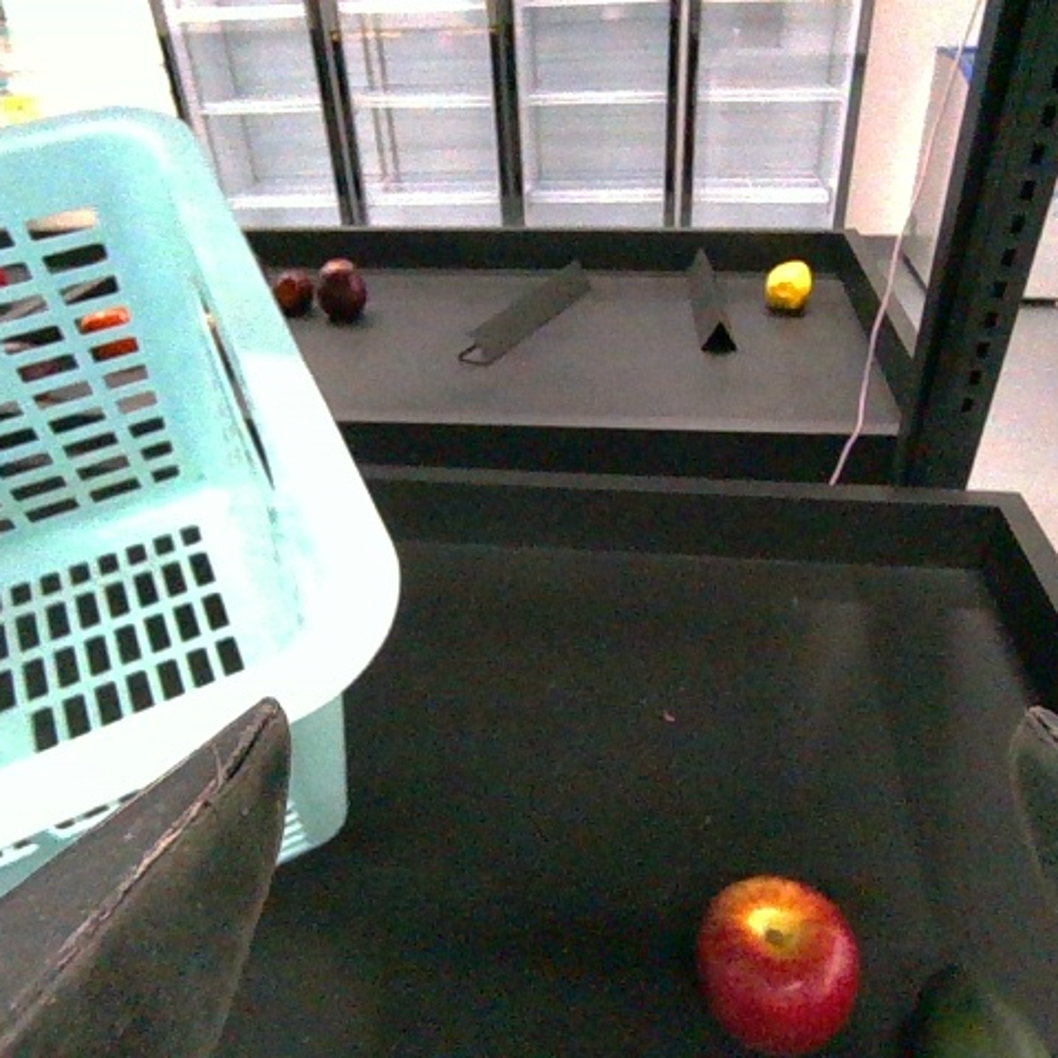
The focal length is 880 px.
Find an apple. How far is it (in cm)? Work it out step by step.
Location: (776, 962)
Opposite edges: (697, 965), (860, 965)
Span in pixels = 860 − 697 = 163 px
Actual span ≈ 8.1 cm
Depth = focal length × actual span ÷ span in pixels = 880 × 8.1 ÷ 163 = 43.7 cm
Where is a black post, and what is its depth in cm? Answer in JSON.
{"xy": [997, 221], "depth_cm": 64.9}
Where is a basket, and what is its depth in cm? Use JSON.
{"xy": [95, 441], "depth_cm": 42.0}
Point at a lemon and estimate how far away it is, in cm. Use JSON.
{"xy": [787, 285], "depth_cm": 129.0}
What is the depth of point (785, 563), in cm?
80.2
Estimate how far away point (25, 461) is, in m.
0.411
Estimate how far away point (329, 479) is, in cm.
22.4
